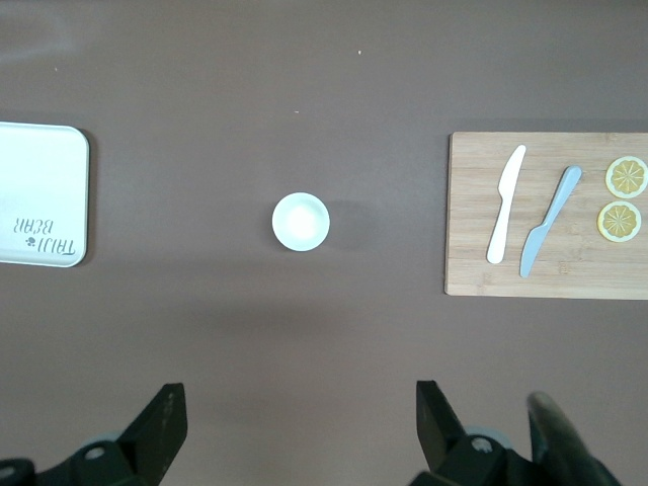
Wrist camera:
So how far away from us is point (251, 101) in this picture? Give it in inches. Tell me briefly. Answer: Approximately 23.3in.
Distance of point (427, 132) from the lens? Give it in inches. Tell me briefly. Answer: Looks like 22.8in.
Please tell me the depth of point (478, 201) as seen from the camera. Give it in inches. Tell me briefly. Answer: Roughly 22.3in from the viewpoint.
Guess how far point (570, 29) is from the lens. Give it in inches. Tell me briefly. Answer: I'd estimate 21.9in.
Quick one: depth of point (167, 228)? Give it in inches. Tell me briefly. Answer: About 24.1in.
